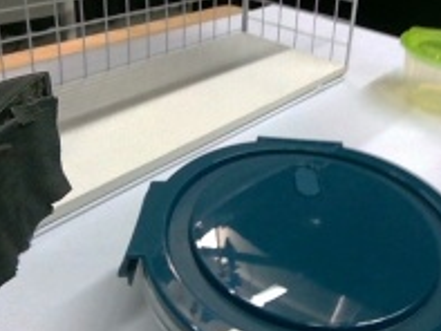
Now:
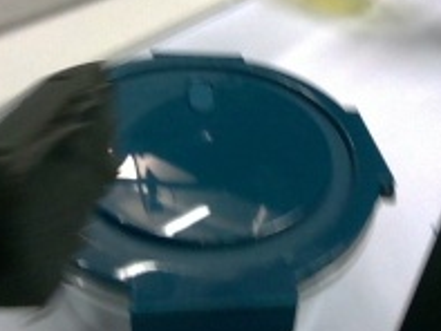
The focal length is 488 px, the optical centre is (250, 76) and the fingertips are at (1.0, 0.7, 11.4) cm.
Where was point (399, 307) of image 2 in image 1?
out of view
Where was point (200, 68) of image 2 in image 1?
[305, 152]
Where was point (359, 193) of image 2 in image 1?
out of view
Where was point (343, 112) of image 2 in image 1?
out of view
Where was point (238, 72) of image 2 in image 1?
[343, 159]
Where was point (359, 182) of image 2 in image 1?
out of view
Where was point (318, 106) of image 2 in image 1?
[425, 198]
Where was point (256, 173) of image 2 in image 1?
[364, 261]
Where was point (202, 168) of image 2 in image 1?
[311, 251]
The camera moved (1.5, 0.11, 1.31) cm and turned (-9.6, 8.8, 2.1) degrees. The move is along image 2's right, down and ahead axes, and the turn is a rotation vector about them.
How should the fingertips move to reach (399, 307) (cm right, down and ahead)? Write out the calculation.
Same point in image 1: out of view, so can't triangulate
Depth by eye ≈ 22.5 cm
Right of the camera ≈ 6.9 cm
Down from the camera ≈ 10.8 cm
From the fingertips = (right, down, depth) - fingertips = (6.9, 10.8, 22.5) - (1.0, 0.7, 11.4) = (5.9, 10.1, 11.1) cm
If I closed now, would that point be between the fingertips? no
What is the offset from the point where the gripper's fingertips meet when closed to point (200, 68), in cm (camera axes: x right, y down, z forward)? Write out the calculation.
Same point in image 1: (305, 152)
Lens distortion: small
Without the rotation = (305, 152) rotated by (9.6, -8.8, -2.1) degrees = (231, 69)
Shift in x = 231 - 200 = 31 px
Pixels from centre = 231 - 250 = -19 px
Depth = (focal length × move right - pixels from centre × move ahead) / shift = (488 × 1.5 - (-19) × 1.31) / 31 = (732 - (-24.89)) / 31 = 756.89 / 31 = 24.4 cm
Right of the camera = (x - centre x) × depth / focal length = (200 - 250) × 24.4 / 488 = -2.5 cm
Down from the camera = (y - centre y) × depth / focal length = (68 - 76) × 24.4 / 488 = -0.4 cm
From the fingertips = (right, down, depth) - fingertips = (-2.5, -0.4, 24.4) - (1.0, 0.7, 11.4) = (-3.5, -1.1, 13.0) cm
If I closed now, would that point be between the fingertips? no
